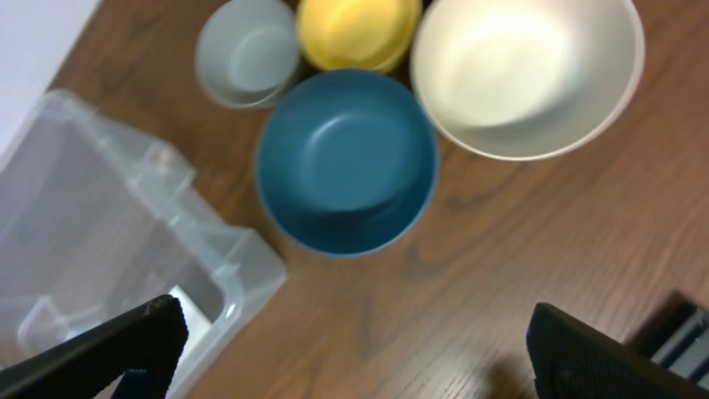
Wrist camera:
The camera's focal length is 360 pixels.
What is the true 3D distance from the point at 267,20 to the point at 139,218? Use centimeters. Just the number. 28.7
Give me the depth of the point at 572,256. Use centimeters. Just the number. 32.4
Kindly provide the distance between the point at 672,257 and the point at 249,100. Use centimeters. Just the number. 43.7
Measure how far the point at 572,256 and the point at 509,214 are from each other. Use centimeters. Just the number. 6.5
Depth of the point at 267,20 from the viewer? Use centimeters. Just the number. 40.4
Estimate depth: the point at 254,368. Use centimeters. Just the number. 40.0
